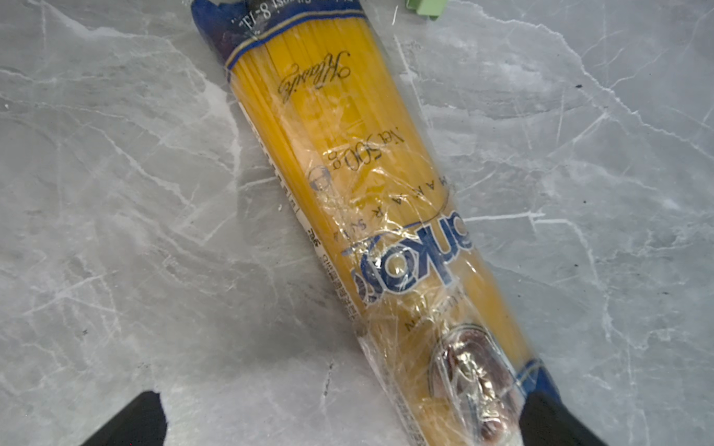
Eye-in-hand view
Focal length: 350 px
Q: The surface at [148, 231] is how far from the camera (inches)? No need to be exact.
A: About 6 inches.
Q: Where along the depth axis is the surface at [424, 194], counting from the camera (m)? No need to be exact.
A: About 0.14 metres.
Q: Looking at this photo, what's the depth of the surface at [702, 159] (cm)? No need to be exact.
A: About 21 centimetres.
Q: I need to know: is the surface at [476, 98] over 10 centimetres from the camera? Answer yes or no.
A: Yes.
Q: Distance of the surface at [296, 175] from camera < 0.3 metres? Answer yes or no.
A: Yes.
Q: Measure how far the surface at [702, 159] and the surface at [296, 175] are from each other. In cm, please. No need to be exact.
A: About 24 centimetres.
